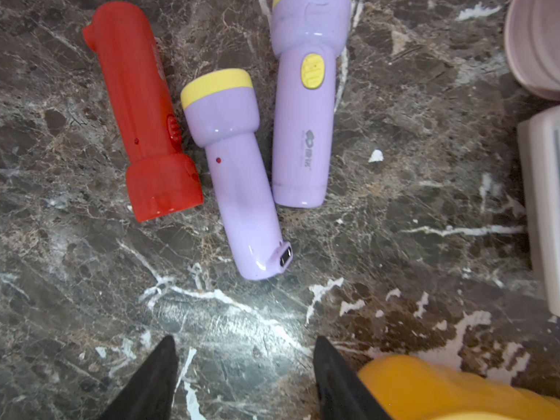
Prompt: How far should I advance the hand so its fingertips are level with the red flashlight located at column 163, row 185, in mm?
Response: Something like 72mm.

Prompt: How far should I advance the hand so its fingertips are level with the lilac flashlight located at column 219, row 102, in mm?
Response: Something like 85mm.

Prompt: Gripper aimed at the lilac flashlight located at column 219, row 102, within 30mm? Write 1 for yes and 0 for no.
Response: 0

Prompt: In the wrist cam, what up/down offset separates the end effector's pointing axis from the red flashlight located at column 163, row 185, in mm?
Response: Just 34mm up.

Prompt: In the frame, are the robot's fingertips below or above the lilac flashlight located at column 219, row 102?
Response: In the frame, the robot's fingertips are below the lilac flashlight located at column 219, row 102.

